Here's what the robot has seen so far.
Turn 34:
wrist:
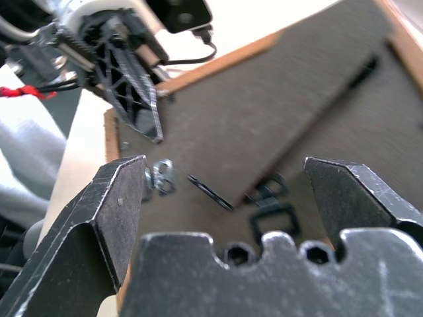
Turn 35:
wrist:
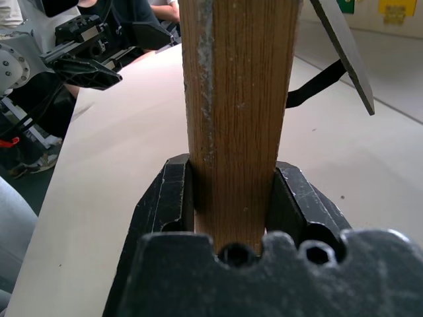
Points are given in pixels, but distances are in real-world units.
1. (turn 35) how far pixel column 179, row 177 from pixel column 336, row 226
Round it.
Roughly 2 in in a straight line.
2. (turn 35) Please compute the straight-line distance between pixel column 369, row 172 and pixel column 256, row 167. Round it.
roughly 6 in
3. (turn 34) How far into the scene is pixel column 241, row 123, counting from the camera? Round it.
It's roughly 5 in from the lens.
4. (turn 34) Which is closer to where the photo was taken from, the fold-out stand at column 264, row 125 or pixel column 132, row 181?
pixel column 132, row 181
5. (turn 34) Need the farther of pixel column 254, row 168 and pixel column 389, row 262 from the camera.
My answer is pixel column 254, row 168.
